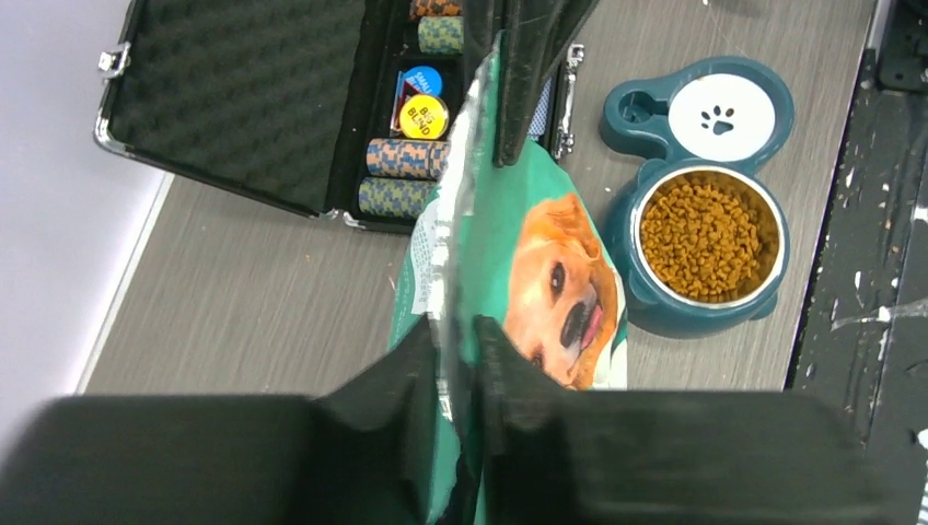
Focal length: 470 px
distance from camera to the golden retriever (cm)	20.9
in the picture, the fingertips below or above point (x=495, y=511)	above
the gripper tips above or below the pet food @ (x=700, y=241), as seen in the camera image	below
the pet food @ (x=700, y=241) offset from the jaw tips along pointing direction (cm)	18.0
